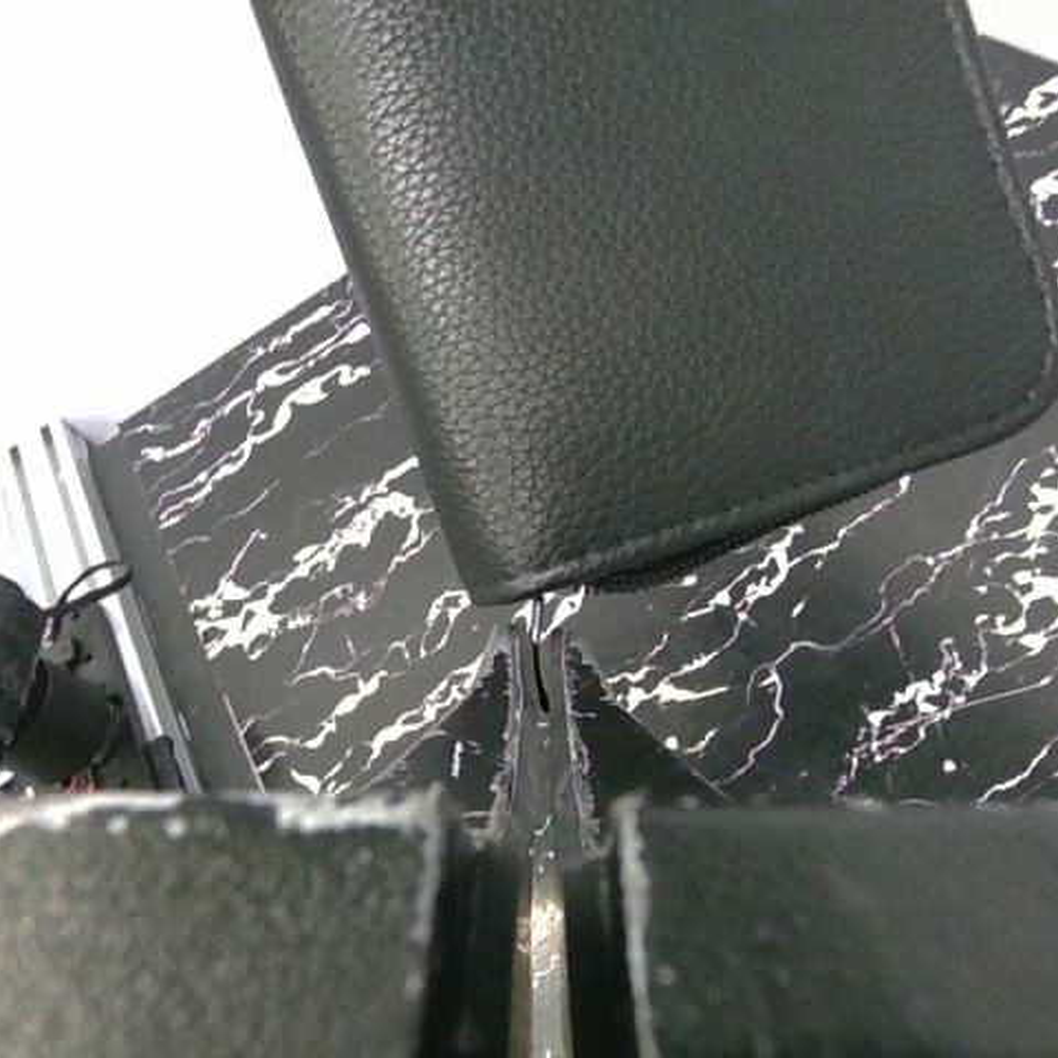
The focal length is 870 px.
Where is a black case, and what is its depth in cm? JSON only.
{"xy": [702, 270], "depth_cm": 13.2}
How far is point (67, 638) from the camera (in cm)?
55.3
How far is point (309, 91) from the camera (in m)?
0.136
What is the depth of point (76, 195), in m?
0.605
